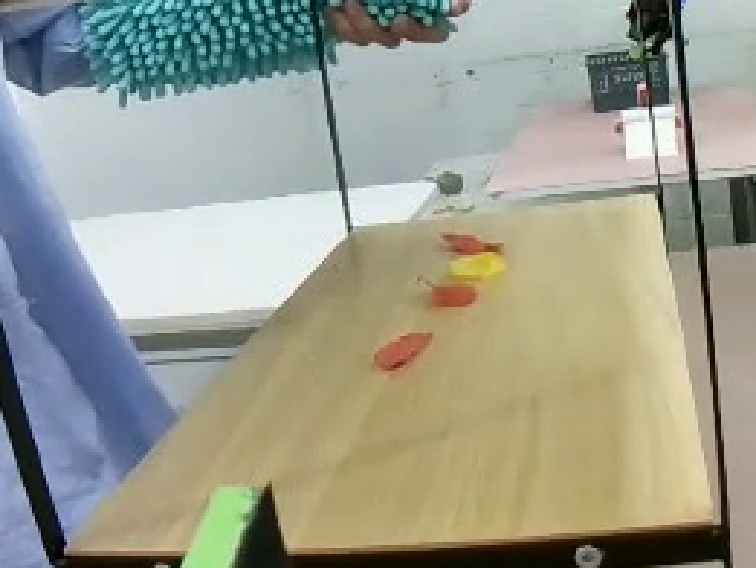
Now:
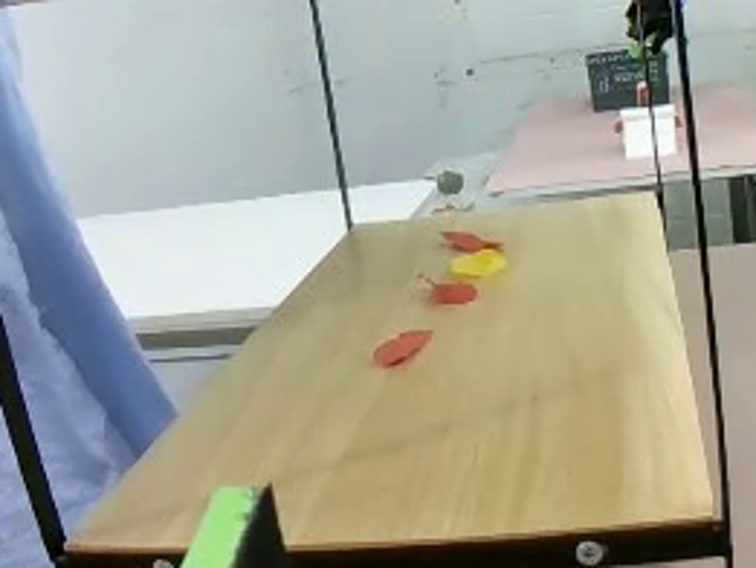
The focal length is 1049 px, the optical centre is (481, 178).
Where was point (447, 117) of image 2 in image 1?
[447, 118]
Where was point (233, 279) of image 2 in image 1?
[232, 281]
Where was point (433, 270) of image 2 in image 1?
[432, 273]
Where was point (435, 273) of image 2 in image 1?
[435, 276]
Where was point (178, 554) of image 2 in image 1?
[177, 557]
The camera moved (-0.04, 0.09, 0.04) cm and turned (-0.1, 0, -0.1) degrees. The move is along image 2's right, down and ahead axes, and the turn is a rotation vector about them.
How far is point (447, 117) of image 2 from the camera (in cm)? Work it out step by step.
Same point in image 1: (447, 118)
Lens distortion: small
With the camera's turn undone = (447, 118) rotated by (0.1, 0, 0.1) degrees = (447, 116)
Parallax in y = 116 - 117 = -1 px, too small to triangulate
Depth by eye ≈ 365.4 cm
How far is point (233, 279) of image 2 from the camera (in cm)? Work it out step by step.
Same point in image 1: (232, 281)
Lens distortion: small
With the camera's turn undone = (232, 281) rotated by (0.1, 0, 0.1) degrees = (232, 279)
Parallax in x = 232 - 233 = -1 px, too small to triangulate
Depth by eye ≈ 122.0 cm
